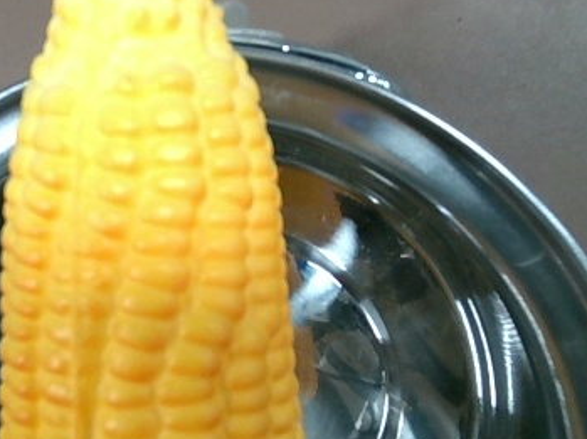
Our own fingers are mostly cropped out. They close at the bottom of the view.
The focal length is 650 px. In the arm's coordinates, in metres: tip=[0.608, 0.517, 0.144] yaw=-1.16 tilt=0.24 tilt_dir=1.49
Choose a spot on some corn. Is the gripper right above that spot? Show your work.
Corn: at (153, 293)
Going straight down, the gripper lands at: (252, 326)
Error right in the image ≈ 0.018 m (as if seen from straight overhead; perspective puts the point's pixel left of the landing spot)
Error up in the image ≈ 0.047 m
Image right, in the arm's axes = (cos(yaw), sin(yaw)) = (cos(-1.16), sin(-1.16)) = (0.399, -0.917)
Image up, in the arm's axes = (-sin(yaw), cos(yaw)) = (0.917, 0.399)
Move = error right × image right + error up × image up = 0.018 × (0.399, -0.917) + 0.047 × (0.917, 0.399) = (0.050, 0.002) m
New position = tip + move = (0.608, 0.517) + (0.050, 0.002) = (0.658, 0.519) m
Distance to move = √(0.050² + 0.002²) = 0.050 m
Lined up (within 0.02 m)? 0.050 ≥ 0.02, so no
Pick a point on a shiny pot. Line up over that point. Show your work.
Shiny pot: at (481, 293)
Going straight down, the gripper lands at: (252, 326)
Error right in the image ≈ 0.078 m
Error up in the image ≈ 0.031 m
Image right, in the arm's axes = (cos(yaw), sin(yaw)) = (cos(-1.16), sin(-1.16)) = (0.399, -0.917)
Image up, in the arm's axes = (-sin(yaw), cos(yaw)) = (0.917, 0.399)
Move = error right × image right + error up × image up = 0.078 × (0.399, -0.917) + 0.031 × (0.917, 0.399) = (0.060, -0.059) m
New position = tip + move = (0.608, 0.517) + (0.060, -0.059) = (0.668, 0.458) m
Distance to move = √(0.060² + (-0.059)²) = 0.084 m
Lined up before the move (within 0.02 m)? 0.084 ≥ 0.02, so no
